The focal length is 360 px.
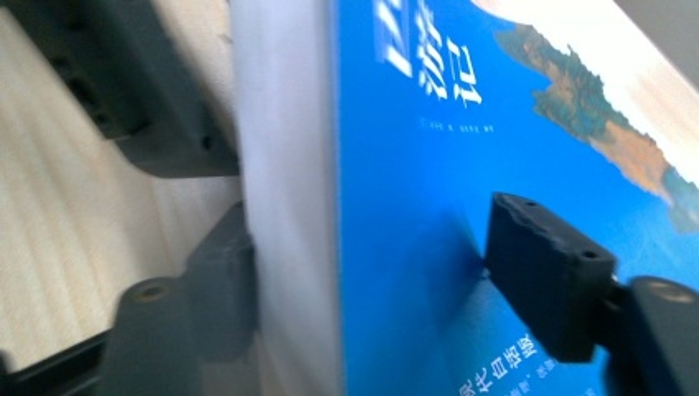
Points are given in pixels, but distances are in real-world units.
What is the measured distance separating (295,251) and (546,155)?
0.451 feet

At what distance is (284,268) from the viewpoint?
7.0cm

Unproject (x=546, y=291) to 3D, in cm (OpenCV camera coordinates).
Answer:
(4.1, 1.9, 7.3)

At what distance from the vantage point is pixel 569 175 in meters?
0.16

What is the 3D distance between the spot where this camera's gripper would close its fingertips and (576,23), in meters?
0.34

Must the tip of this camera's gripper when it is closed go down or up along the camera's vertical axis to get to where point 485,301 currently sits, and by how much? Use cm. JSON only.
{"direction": "down", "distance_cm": 2.1}

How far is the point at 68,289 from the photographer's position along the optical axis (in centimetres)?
9.3

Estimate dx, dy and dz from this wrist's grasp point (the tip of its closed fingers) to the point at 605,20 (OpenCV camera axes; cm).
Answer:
(25.8, -19.0, 25.7)

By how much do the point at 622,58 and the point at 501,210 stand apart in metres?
0.36

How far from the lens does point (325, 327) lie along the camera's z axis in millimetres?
67

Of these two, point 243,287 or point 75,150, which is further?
point 75,150

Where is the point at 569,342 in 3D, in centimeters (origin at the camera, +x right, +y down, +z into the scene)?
(4.3, 2.8, 6.9)

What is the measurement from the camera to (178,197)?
11.5 centimetres

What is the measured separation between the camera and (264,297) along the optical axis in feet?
0.24

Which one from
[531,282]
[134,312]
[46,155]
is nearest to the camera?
[134,312]

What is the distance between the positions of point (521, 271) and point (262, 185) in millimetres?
61

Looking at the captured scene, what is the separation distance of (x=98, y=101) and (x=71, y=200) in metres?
0.06

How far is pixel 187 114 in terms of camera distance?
0.07 metres

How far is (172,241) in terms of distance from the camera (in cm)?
10.8

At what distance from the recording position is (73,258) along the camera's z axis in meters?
0.10

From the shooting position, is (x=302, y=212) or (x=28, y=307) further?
(x=28, y=307)

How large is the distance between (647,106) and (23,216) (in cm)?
41.1

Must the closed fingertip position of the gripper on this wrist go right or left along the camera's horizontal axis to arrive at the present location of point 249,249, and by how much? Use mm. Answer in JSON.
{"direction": "left", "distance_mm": 29}

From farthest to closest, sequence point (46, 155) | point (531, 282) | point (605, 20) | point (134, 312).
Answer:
1. point (605, 20)
2. point (46, 155)
3. point (531, 282)
4. point (134, 312)

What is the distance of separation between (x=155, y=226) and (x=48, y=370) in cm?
4.4

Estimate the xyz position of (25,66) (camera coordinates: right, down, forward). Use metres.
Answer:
(-0.104, -0.042, 0.114)

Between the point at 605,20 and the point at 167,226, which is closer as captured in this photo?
the point at 167,226
